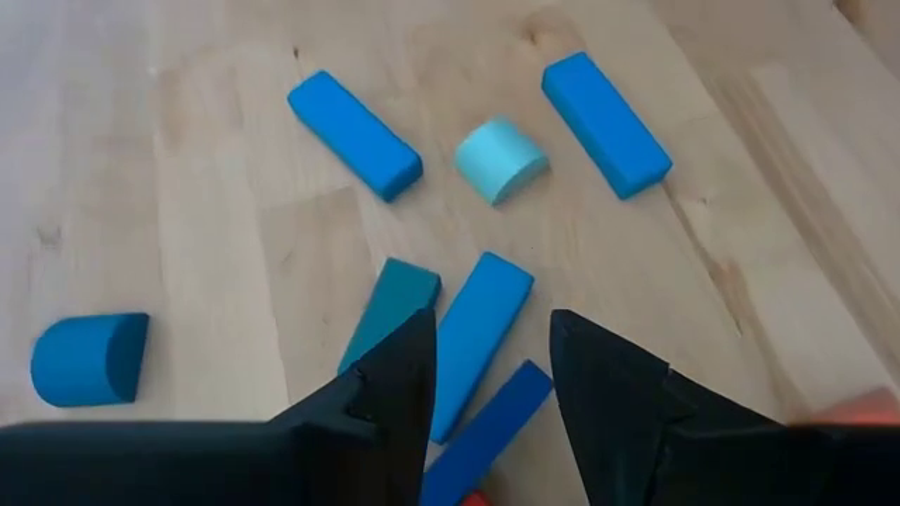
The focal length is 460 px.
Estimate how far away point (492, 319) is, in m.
0.181
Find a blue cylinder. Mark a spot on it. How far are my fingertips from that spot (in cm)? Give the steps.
Where the fingertips would meet: at (495, 337), depth ≈ 11.0 cm
Blue cylinder: at (89, 349), depth ≈ 17.6 cm
Forward = object depth - fingertip depth = 17.6 - 11.0 = 6.6 cm
Right of the fingertips ≈ -15.2 cm
Down from the fingertips ≈ 1.7 cm
Total distance = sqrt(forward^2 + right^2 + down^2) = sqrt(6.6^2 + (-15.2)^2 + 1.7^2) = 16.7 cm
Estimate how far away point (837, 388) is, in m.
0.180
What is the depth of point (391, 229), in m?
0.212
